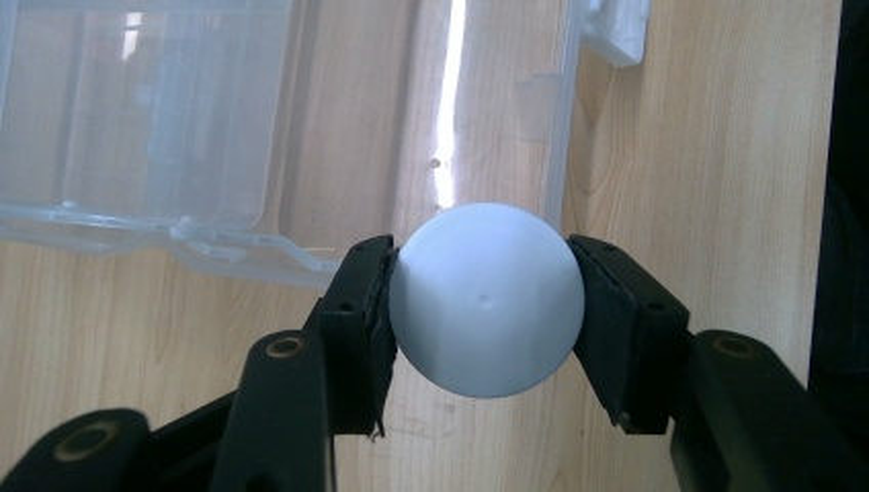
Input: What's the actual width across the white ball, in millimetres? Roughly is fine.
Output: 40 mm
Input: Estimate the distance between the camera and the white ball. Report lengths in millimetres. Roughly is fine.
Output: 88 mm
